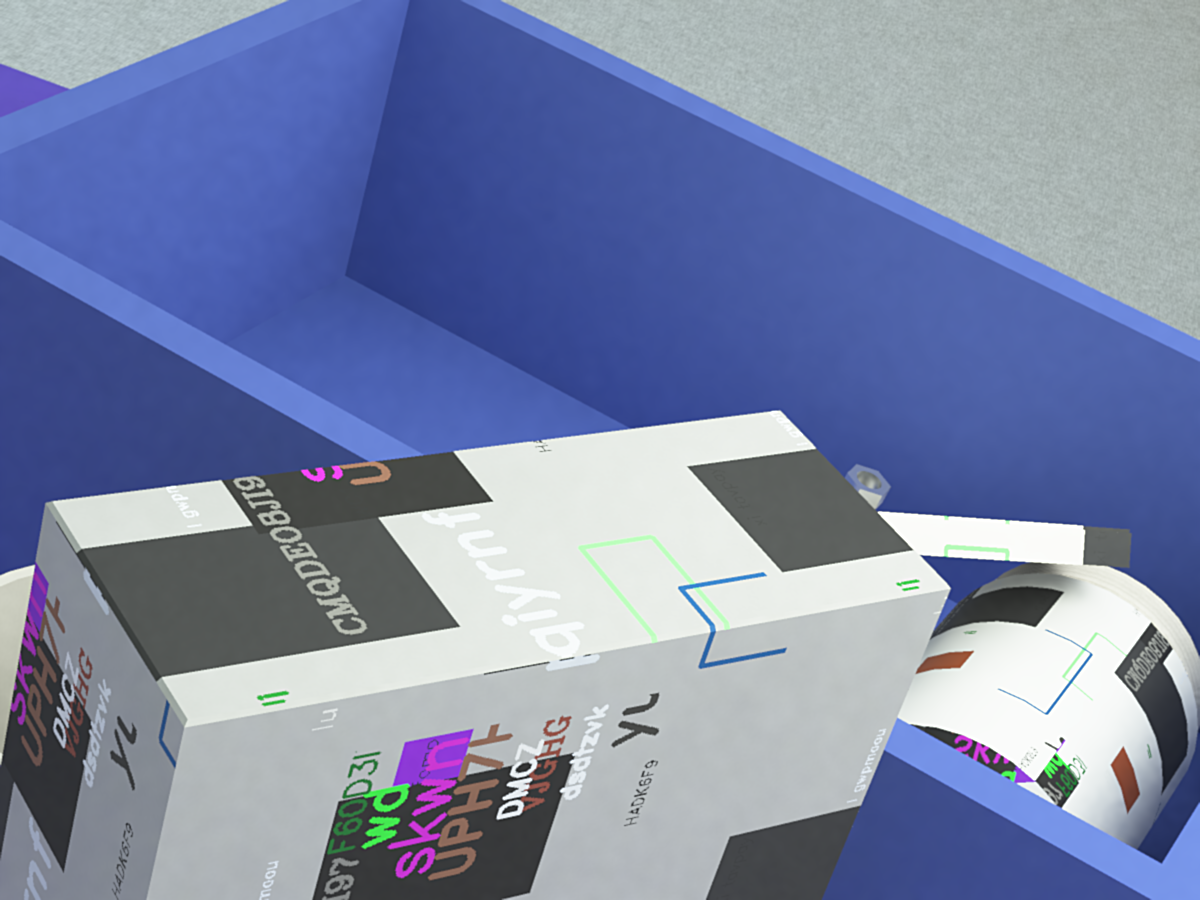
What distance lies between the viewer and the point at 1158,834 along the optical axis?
2.533 ft

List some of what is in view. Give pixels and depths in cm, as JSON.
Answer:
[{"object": "nut", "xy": [868, 484], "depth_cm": 80.1}]

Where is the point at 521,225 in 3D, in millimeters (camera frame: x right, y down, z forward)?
(-27, -76, 874)

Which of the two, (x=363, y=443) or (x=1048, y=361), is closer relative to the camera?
(x=363, y=443)

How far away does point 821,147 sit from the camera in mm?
3399

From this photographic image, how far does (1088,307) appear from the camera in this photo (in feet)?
2.572

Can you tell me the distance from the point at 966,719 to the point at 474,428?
0.254m

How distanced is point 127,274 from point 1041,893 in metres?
0.356

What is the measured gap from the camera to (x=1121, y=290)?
3.276 m

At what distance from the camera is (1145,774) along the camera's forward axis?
2.255ft

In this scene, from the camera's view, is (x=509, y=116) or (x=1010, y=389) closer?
(x=1010, y=389)

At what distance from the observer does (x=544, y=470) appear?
482 mm

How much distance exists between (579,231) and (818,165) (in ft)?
0.297

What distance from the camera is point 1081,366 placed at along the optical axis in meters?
0.792

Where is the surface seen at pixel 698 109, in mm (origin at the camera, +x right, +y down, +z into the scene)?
(32, -109, 829)

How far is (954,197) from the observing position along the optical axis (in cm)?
337.7

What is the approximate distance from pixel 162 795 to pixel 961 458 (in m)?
0.459

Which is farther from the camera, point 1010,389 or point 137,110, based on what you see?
point 1010,389
